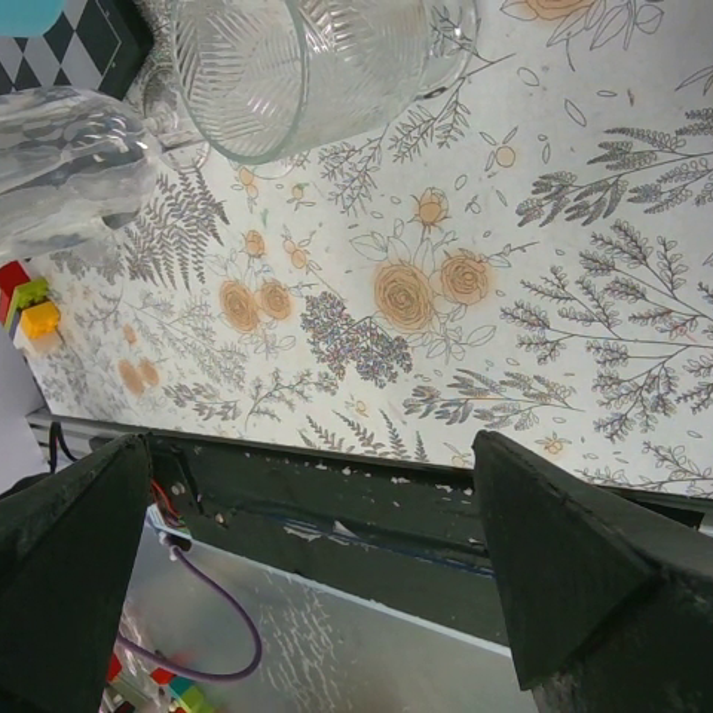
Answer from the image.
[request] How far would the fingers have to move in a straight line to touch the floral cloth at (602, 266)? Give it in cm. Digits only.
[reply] 19
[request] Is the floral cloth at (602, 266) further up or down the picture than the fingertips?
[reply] up
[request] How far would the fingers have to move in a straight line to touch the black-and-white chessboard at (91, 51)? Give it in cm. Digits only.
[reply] 38
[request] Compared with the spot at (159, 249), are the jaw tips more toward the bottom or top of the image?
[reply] bottom
